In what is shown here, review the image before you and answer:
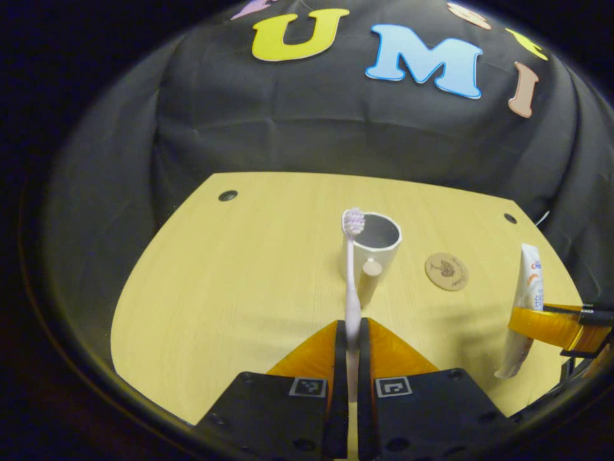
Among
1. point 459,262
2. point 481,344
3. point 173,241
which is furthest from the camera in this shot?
point 173,241

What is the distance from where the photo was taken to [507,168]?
44.9cm

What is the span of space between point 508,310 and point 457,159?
0.577m

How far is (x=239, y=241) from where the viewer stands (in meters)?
0.459

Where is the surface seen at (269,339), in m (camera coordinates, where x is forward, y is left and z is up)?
(0.278, 0.068, -0.193)

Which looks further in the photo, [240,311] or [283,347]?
[240,311]

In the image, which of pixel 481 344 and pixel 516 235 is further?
pixel 516 235

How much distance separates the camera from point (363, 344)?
102mm

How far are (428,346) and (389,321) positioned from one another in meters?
0.088

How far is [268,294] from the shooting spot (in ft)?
1.133

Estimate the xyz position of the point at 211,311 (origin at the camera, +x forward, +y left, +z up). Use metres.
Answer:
(0.319, 0.184, -0.164)

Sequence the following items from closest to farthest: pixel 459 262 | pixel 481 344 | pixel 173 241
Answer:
pixel 481 344
pixel 459 262
pixel 173 241

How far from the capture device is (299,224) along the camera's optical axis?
500mm

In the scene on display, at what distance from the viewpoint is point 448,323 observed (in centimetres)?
25.9

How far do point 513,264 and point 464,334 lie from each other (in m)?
0.321

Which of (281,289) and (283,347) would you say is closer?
(283,347)

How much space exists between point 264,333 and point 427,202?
2.018 feet

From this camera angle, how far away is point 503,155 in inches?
16.74

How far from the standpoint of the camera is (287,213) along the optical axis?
53.7 centimetres

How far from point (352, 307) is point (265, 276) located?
271mm

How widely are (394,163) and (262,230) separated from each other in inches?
19.45

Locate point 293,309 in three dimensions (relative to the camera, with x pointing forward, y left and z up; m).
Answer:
(0.318, 0.027, -0.149)

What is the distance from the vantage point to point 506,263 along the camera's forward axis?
1.107 feet
